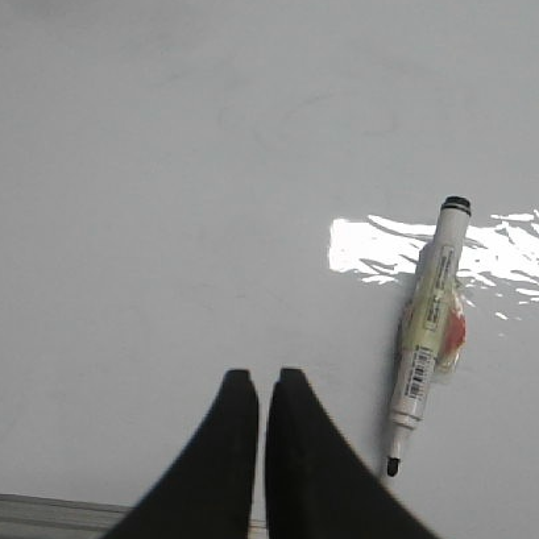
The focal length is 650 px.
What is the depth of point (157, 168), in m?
0.37
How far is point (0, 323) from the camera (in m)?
0.33
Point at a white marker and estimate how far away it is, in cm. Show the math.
Location: (422, 326)
Edge pixels: (395, 474), (450, 196)
Span in pixels = √((450 − 395)² + (474 − 196)²) = 283 px
Physical span ≈ 13.7 cm
Distance from the camera = focal length × physical span ÷ span in pixels = 650 × 13.7 ÷ 283 = 31.5 cm
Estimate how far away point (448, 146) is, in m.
0.38
